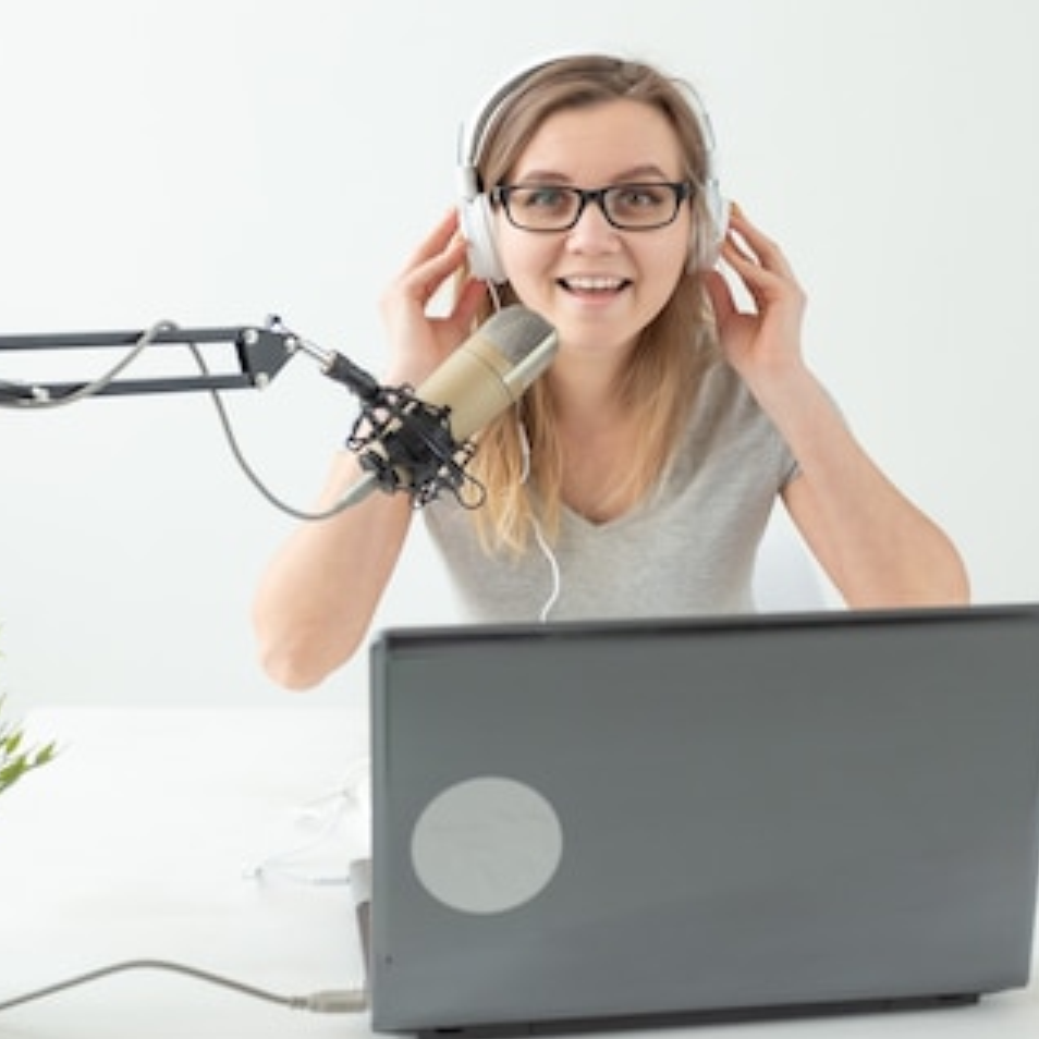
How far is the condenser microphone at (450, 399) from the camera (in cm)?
124.8
